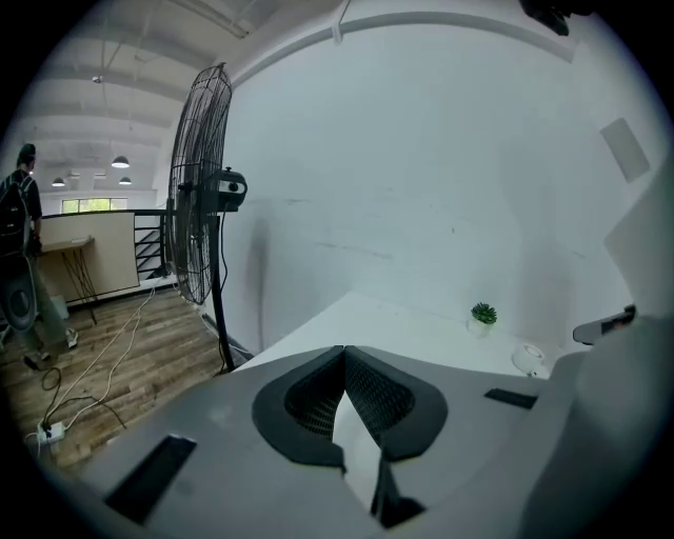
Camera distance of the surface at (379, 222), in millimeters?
About 455 millimeters.
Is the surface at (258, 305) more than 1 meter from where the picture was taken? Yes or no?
no
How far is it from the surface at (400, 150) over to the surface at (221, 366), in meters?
Best guess: 1.44 meters.
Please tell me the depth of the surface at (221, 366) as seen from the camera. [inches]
Roughly 31 inches.
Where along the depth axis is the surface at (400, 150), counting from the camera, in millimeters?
I'd estimate 393 millimeters.
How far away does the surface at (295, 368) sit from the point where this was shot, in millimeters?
I'd estimate 76 millimeters.
